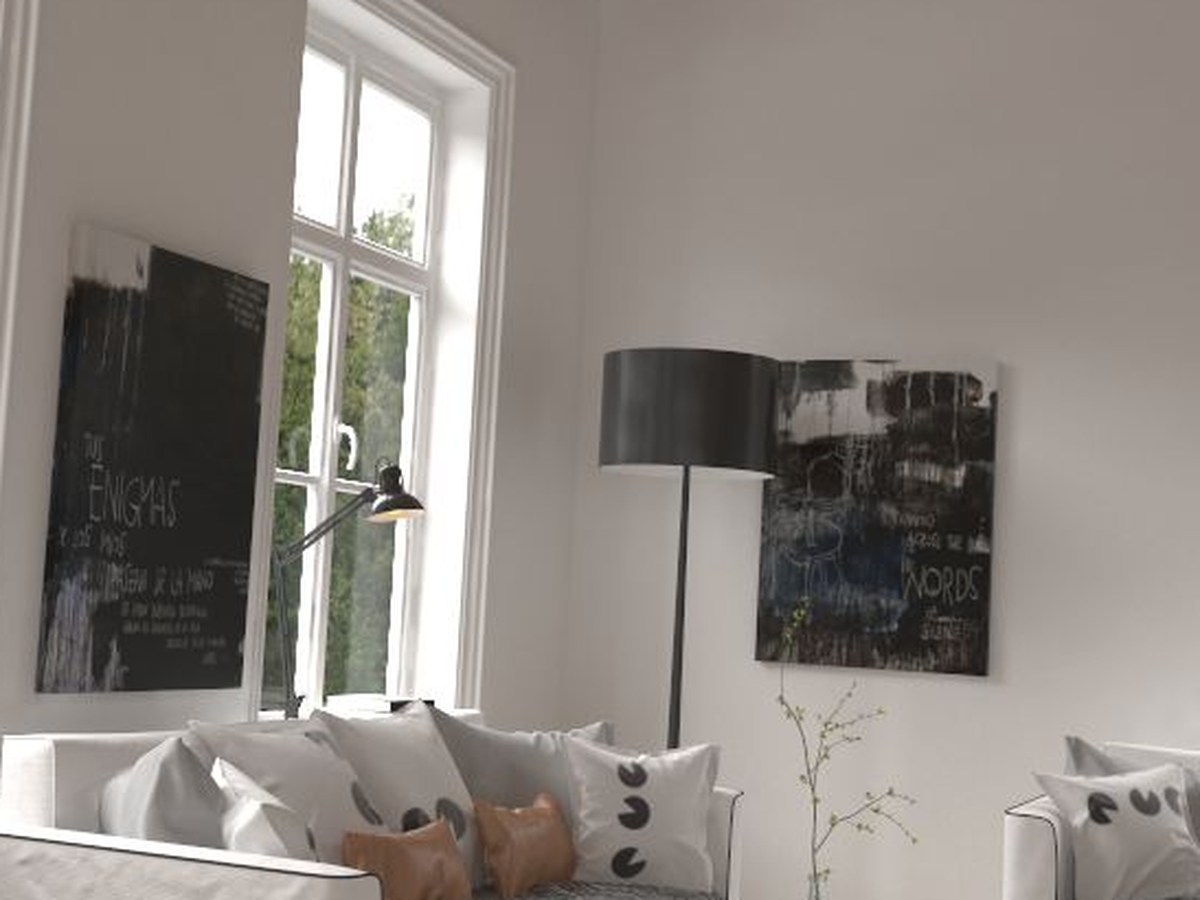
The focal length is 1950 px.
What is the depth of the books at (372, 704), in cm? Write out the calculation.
Edges: (323, 704), (434, 704)
Physical size ≈ 28.9 cm
Size in the image = 434 − 323 = 111 px
Depth = focal length × physical size ÷ size in the image = 1950 × 28.9 ÷ 111 = 507.7 cm
